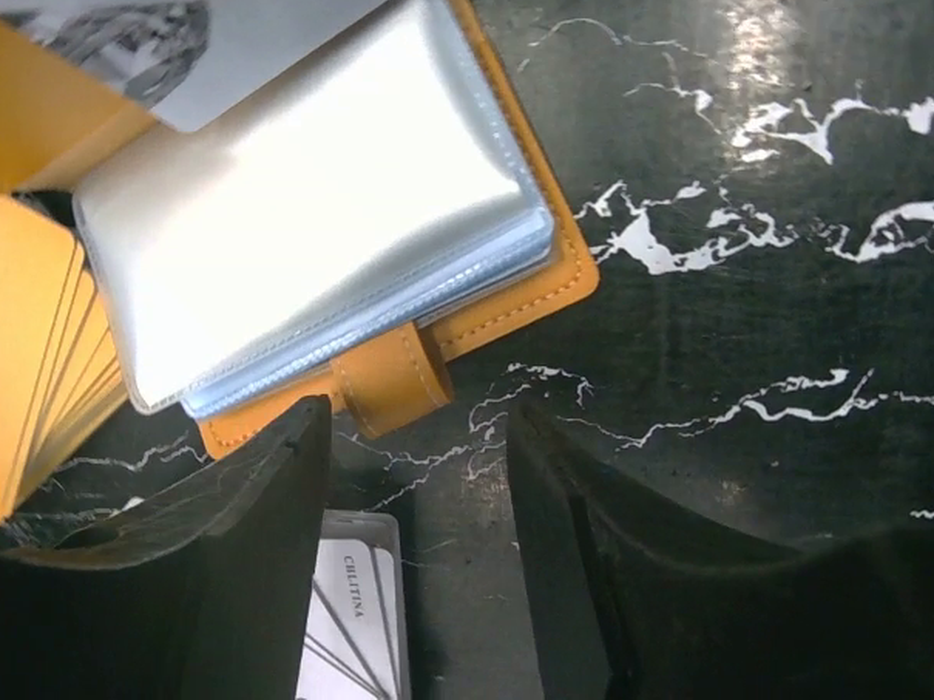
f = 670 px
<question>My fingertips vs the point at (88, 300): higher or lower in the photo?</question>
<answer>Lower</answer>
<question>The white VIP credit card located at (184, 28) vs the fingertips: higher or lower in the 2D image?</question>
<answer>Higher</answer>
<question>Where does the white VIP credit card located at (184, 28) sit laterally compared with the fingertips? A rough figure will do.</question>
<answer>Left: 0.04m</answer>
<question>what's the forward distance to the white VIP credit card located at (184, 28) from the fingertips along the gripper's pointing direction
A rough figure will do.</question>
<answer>0.02m</answer>
